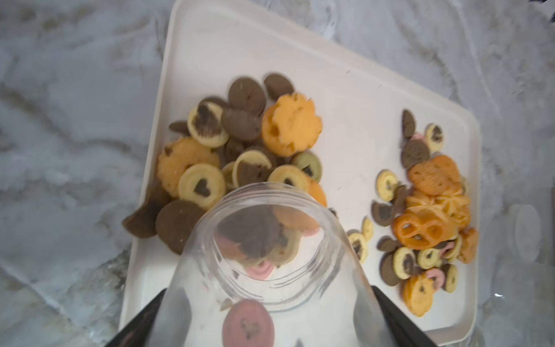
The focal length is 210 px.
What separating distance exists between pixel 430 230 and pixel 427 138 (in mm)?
105

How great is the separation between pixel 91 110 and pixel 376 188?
24.6 centimetres

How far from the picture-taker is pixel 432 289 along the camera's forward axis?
8.77 inches

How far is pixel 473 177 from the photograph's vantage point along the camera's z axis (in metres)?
0.284

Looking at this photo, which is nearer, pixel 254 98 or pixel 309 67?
pixel 254 98

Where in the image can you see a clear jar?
(268,276)

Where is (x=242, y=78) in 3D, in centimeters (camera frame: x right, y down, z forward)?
(-2.8, -7.1, 16.7)

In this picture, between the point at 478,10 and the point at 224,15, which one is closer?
the point at 224,15

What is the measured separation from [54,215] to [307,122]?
175mm

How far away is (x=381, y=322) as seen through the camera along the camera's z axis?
0.070 metres

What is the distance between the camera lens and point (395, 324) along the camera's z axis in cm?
6.9

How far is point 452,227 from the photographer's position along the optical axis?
0.219 meters

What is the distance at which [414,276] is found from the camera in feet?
0.716

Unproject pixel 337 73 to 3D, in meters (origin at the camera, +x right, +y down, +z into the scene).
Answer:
(0.059, -0.092, 0.209)

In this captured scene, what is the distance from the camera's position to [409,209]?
0.220 m

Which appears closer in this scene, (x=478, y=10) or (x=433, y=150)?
(x=433, y=150)

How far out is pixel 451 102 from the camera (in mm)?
267

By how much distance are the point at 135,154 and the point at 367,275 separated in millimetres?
227
